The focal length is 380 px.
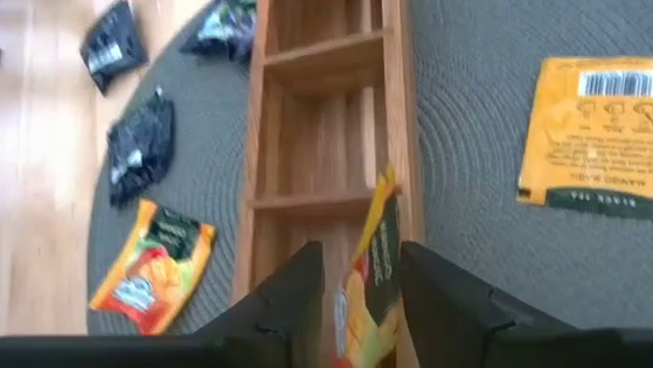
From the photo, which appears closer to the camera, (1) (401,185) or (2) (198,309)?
(1) (401,185)

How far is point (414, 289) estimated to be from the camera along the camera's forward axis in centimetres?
9.3

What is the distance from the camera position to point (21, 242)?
0.298 metres

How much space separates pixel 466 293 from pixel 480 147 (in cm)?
13.8

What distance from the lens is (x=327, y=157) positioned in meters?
0.215

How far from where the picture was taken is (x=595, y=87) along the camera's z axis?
0.173m

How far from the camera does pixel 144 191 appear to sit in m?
0.266

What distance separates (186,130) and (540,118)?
221mm

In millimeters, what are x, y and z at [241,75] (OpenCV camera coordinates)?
(-60, -76, 267)

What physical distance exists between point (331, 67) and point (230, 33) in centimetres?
10.2

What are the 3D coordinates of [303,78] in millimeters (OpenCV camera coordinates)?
(-12, -55, 201)

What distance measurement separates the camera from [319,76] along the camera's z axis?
200 mm

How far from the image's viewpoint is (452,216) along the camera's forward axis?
7.38 inches

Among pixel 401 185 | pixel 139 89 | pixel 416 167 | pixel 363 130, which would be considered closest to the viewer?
pixel 401 185

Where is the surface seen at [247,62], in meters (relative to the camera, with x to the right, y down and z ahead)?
(-0.056, -0.085, 0.268)

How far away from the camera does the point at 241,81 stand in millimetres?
265

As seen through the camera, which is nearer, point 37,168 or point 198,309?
point 198,309

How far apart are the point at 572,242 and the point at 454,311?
12.7 centimetres

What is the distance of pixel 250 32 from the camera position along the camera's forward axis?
0.848ft

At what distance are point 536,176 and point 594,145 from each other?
0.027 meters

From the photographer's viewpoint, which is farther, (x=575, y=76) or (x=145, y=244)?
(x=145, y=244)

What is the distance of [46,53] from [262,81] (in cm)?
30.9

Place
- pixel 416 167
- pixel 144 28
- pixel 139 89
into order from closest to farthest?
pixel 416 167 < pixel 139 89 < pixel 144 28
